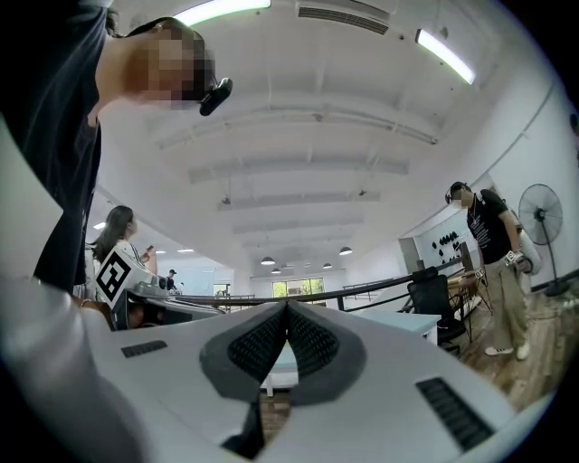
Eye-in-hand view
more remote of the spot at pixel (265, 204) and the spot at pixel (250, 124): spot at pixel (265, 204)
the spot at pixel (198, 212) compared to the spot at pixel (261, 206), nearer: spot at pixel (198, 212)
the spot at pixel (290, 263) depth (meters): 7.8
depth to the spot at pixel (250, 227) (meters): 5.2
